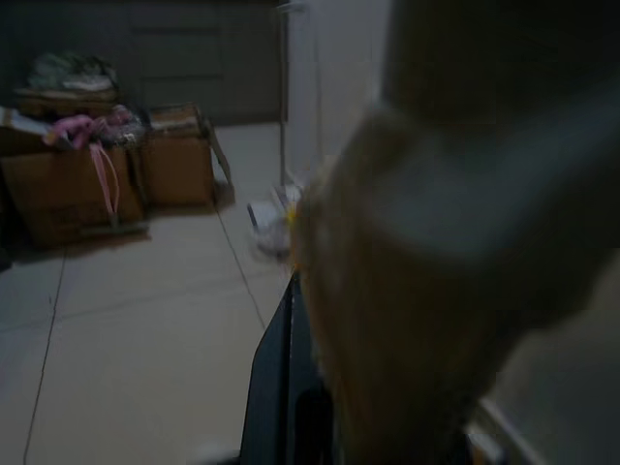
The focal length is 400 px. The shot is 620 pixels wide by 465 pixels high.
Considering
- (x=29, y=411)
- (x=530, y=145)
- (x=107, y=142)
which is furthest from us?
(x=107, y=142)

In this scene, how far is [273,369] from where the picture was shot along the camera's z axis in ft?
0.22

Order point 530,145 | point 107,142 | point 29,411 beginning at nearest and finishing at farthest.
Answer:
point 530,145
point 29,411
point 107,142

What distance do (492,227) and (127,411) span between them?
96.5 centimetres

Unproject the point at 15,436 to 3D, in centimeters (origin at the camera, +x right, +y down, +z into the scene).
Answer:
(-60.3, 42.1, 79.0)

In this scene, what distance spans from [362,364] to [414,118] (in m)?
0.04

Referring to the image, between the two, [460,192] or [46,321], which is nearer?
[460,192]

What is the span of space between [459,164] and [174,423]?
3.016ft

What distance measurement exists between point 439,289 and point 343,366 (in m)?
0.02

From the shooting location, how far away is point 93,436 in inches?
31.31

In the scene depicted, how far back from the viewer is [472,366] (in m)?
0.06

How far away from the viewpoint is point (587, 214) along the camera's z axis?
2.36 inches

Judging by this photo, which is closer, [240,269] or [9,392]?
[9,392]

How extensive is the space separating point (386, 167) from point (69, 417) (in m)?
1.01

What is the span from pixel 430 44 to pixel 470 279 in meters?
0.04

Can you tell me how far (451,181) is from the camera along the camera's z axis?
0.06m

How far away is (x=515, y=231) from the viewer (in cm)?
6.0

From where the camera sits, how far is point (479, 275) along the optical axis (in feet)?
0.20

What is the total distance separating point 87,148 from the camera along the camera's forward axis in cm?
115.7

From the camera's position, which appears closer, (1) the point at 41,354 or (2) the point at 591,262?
(2) the point at 591,262

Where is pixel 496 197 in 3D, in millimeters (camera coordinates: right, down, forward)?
(29, -5, 61)

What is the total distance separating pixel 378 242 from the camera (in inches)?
2.50

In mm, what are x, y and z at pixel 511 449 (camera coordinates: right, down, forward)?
(383, 418, 732)
